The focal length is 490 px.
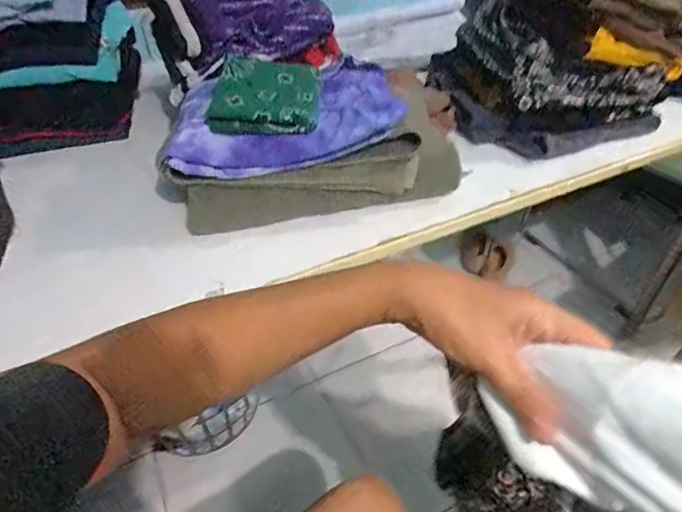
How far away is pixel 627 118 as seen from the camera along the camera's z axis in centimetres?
67.2

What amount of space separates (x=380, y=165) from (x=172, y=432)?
0.68 metres

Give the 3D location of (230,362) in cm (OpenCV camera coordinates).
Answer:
(-6.9, 6.6, 30.3)

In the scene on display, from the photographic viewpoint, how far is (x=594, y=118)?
650 mm

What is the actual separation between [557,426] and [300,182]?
0.38 meters

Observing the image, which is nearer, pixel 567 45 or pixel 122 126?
pixel 567 45

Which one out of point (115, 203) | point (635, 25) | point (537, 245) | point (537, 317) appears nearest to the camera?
point (537, 317)

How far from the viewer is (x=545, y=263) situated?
1540mm

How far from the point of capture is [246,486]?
95.8 centimetres

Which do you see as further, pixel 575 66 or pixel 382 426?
pixel 382 426

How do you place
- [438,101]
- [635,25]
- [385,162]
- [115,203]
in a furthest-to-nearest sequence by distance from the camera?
[115,203] → [438,101] → [635,25] → [385,162]

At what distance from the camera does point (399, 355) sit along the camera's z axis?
1.24 metres

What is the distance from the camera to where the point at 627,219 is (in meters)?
1.46

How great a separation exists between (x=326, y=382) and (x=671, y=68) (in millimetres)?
914

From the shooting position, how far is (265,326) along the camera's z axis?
305mm

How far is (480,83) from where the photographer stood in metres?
0.68

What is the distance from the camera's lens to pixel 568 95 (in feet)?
2.04

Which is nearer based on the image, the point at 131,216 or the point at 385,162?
the point at 385,162

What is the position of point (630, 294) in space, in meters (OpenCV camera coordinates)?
(0.891, 0.119, 1.498)

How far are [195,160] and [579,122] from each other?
0.50 metres

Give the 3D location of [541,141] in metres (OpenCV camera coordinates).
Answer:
(0.264, -0.151, 0.641)

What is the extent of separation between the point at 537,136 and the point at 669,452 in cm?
50.6

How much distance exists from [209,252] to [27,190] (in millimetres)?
316
